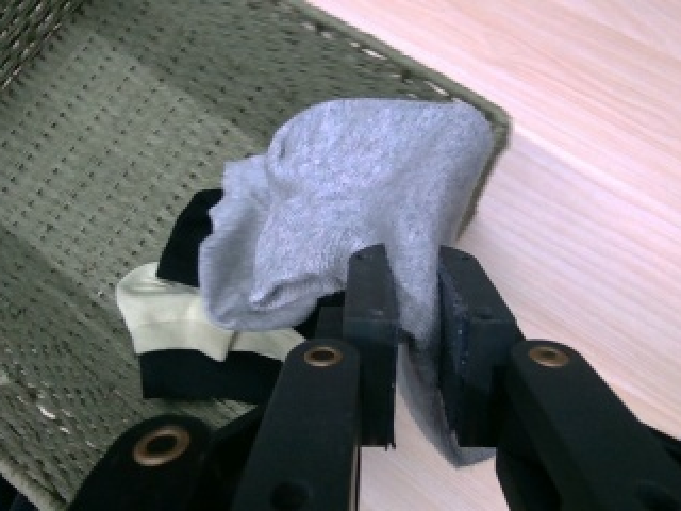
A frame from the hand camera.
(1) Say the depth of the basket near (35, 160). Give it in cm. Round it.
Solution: about 38 cm
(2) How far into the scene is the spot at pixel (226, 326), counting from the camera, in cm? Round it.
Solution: about 24 cm
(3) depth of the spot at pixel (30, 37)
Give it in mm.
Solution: about 381 mm
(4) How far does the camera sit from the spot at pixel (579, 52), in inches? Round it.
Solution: about 13 in
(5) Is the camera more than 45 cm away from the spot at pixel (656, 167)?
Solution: no
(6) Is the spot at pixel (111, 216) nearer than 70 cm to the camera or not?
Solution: yes
